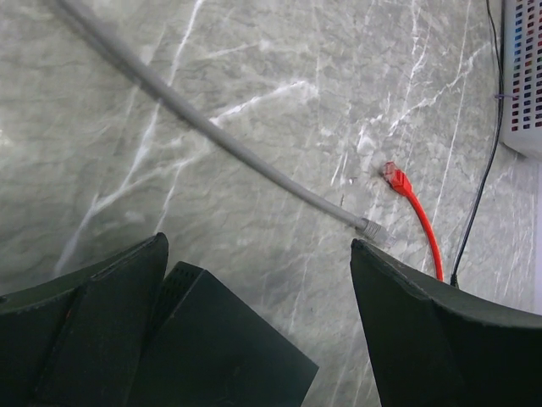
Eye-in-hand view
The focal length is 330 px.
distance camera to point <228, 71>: 18 cm
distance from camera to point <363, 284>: 13 cm
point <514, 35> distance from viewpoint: 45 cm
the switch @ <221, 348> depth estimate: 15 cm
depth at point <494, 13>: 45 cm
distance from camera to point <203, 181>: 17 cm
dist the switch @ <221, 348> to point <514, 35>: 55 cm
